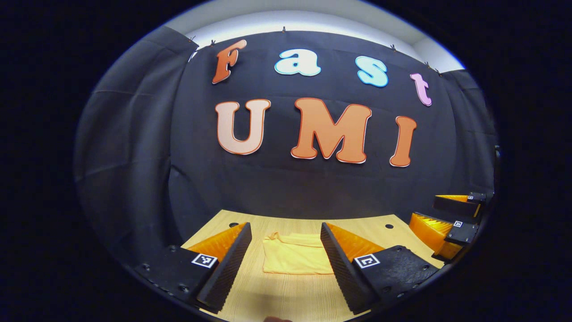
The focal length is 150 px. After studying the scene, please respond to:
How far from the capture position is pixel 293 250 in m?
0.402

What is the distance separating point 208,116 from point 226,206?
507 millimetres

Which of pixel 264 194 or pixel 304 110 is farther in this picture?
pixel 264 194

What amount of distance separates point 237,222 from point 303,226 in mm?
296

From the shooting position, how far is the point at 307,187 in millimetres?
617

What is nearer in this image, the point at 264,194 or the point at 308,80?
the point at 308,80

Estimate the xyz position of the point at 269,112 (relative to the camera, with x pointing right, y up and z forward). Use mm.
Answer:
(-66, 238, 545)

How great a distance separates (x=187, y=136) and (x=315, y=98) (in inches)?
24.07

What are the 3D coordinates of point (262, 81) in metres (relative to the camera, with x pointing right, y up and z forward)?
(-0.098, 0.400, 0.511)

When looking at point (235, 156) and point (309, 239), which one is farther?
point (235, 156)

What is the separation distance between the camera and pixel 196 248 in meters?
0.075

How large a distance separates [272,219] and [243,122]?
1.694 ft

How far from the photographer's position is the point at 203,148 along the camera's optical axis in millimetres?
580

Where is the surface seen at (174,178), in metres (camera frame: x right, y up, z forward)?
(-0.566, -0.084, 0.565)

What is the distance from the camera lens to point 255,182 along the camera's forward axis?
620 millimetres

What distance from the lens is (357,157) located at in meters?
0.547

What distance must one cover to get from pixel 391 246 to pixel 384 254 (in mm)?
537

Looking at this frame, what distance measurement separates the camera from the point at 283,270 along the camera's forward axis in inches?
11.74

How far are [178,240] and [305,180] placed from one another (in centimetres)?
79.6

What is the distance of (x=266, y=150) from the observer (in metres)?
0.584

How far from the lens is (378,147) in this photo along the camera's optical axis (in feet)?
1.756
